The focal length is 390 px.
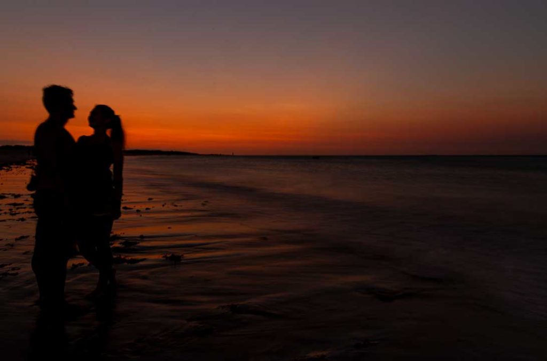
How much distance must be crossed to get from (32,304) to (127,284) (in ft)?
4.00

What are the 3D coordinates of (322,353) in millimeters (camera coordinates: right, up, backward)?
(468, -1652, -3746)

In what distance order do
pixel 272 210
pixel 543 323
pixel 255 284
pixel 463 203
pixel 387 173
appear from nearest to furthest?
pixel 543 323, pixel 255 284, pixel 272 210, pixel 463 203, pixel 387 173

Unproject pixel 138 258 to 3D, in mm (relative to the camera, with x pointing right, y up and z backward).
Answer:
(-2486, -1438, -7211)

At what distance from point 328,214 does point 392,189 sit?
15.9 metres

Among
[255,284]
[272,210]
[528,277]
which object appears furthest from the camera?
[272,210]

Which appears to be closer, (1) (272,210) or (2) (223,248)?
(2) (223,248)

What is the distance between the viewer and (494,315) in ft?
16.4

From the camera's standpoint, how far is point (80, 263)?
22.0 ft

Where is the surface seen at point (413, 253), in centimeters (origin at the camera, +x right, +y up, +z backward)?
(314, -163, -877)

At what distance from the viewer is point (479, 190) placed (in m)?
29.4

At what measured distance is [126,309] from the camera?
4.73 meters

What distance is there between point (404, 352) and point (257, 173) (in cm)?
4966

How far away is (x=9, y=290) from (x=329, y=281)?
4.55 m

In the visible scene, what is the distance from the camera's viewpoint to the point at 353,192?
25.5 metres

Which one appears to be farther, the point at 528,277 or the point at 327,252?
the point at 327,252

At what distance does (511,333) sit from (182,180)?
31.4m

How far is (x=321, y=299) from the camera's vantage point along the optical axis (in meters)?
5.29

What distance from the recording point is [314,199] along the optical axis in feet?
67.7

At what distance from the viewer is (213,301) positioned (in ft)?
16.7

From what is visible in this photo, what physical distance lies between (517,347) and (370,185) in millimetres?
29159

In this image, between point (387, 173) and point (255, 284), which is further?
point (387, 173)

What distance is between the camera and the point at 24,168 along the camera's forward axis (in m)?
40.7
